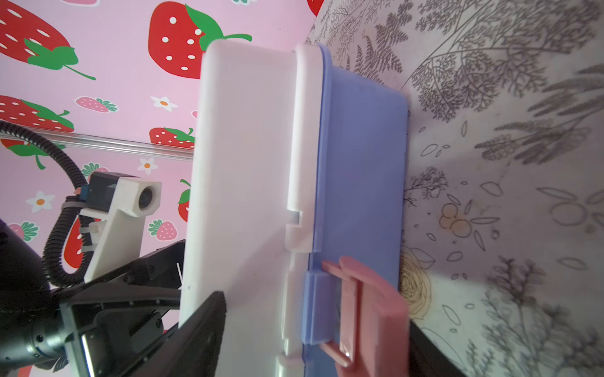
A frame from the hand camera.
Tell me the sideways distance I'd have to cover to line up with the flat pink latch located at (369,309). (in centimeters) 2.4 centimetres to the right
